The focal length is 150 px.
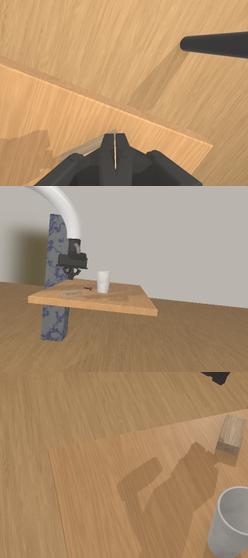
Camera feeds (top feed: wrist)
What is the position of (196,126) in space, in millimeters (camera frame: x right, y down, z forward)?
(549, 249, 1139)

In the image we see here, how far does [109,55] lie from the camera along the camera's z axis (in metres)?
0.91

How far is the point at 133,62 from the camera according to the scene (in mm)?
937

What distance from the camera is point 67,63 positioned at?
90.0cm

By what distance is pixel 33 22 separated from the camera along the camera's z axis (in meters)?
0.81

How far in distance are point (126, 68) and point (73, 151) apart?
79.2cm

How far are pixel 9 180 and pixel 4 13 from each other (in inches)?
37.26

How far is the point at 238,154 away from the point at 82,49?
1495mm

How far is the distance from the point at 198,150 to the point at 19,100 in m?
0.25

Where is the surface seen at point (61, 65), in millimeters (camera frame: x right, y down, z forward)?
(-397, -171, 902)

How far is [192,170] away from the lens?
234mm

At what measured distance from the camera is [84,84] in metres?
0.95

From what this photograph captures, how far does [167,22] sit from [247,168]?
1.44 meters

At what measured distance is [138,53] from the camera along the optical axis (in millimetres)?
922

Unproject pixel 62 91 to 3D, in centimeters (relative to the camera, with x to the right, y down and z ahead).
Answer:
(-7.4, -0.2, 17.3)

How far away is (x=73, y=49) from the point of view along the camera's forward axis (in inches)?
34.54

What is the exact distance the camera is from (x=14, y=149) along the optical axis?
194 millimetres
